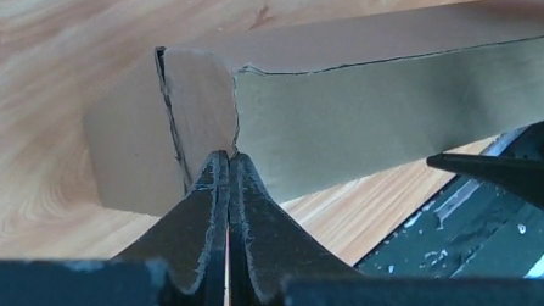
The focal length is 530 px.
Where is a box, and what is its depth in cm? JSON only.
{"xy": [340, 98], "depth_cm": 18.8}
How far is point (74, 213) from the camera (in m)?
0.332
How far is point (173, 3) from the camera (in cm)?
37.3
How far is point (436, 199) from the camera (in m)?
0.452
